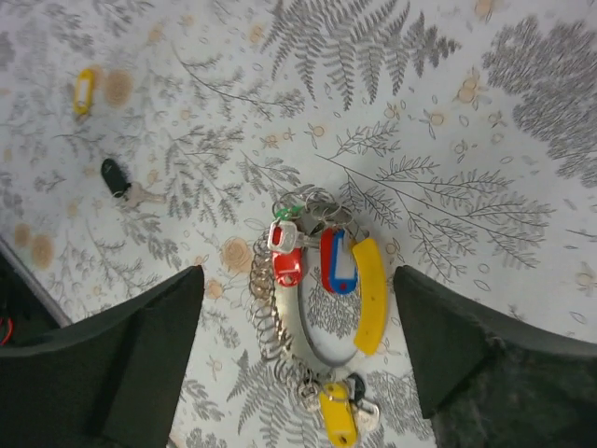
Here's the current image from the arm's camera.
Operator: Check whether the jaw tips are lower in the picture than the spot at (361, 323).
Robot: No.
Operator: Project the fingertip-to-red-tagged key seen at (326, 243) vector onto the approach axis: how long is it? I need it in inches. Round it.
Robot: Around 3 inches.
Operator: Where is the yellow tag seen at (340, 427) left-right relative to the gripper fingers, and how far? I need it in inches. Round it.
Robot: Right by 1 inch.
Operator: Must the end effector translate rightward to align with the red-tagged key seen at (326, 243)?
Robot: Yes.
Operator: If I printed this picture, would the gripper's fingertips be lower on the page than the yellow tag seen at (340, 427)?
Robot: No.
